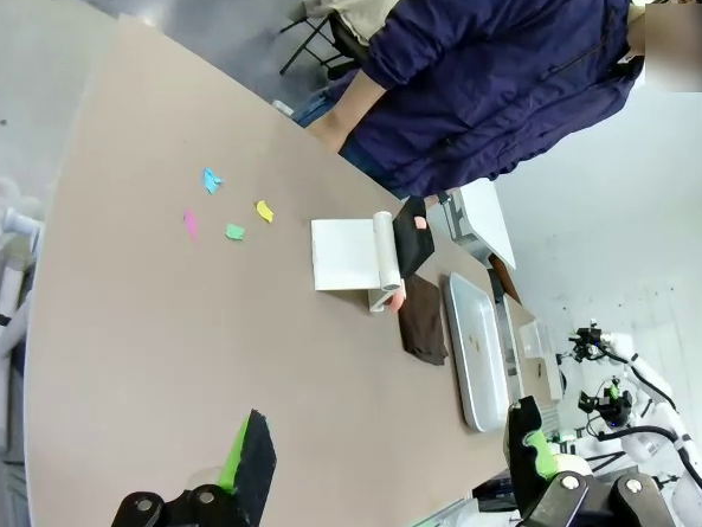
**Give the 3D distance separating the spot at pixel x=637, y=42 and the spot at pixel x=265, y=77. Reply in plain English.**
The distance from the spot at pixel x=637, y=42 to the spot at pixel x=265, y=77 is 193.3 centimetres.

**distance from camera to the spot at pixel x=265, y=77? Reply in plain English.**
The spot at pixel x=265, y=77 lies at roughly 216.7 centimetres from the camera.

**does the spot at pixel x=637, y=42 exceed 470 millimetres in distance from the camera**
yes

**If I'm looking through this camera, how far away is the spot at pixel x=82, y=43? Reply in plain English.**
Measured from the camera, the spot at pixel x=82, y=43 is 120.6 centimetres away.

